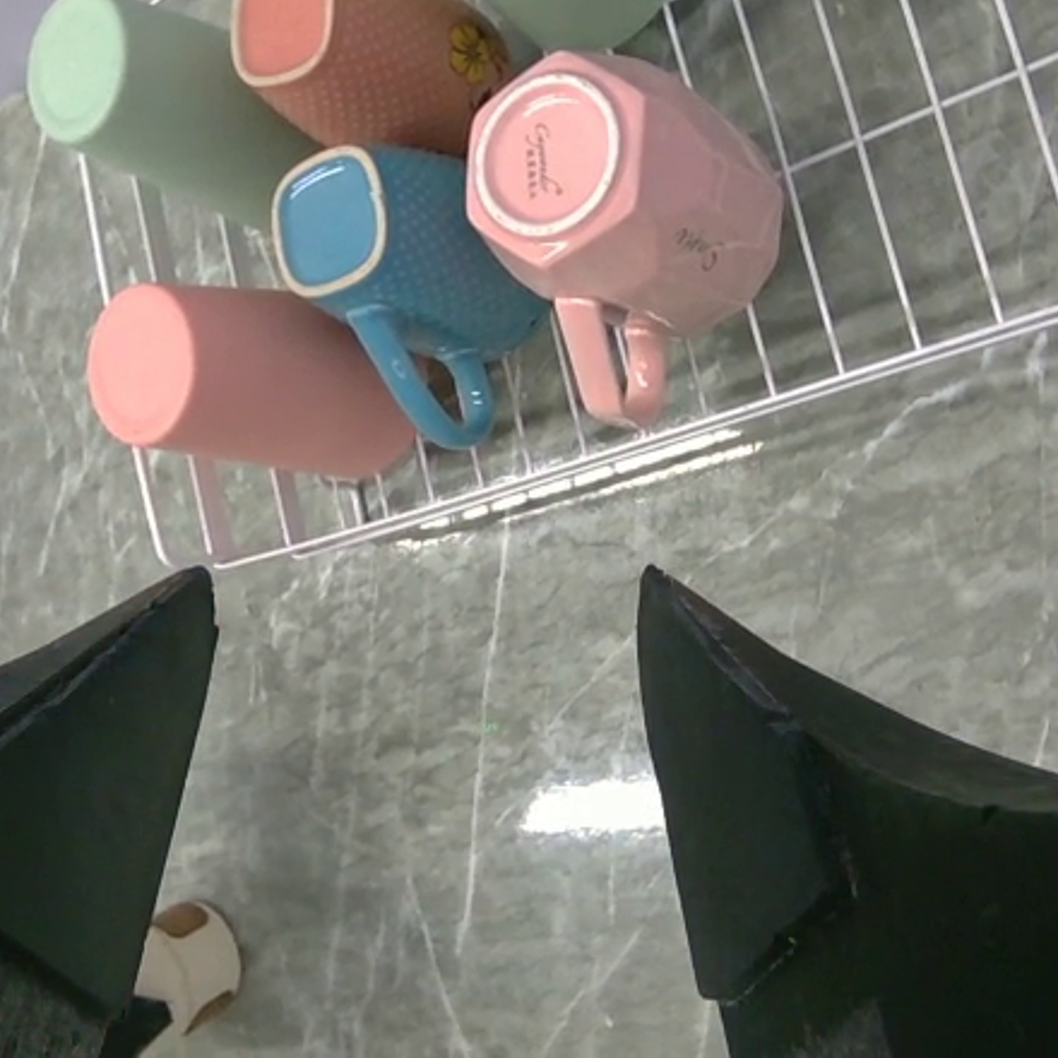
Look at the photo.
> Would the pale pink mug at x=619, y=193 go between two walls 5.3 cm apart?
No
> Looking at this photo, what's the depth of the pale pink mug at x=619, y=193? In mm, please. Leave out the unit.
265
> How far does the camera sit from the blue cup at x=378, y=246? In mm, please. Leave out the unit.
319
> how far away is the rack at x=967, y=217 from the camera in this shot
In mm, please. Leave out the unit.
355
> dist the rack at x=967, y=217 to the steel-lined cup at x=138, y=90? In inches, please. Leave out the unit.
12.5
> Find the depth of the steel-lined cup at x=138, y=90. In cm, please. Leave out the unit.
35.7
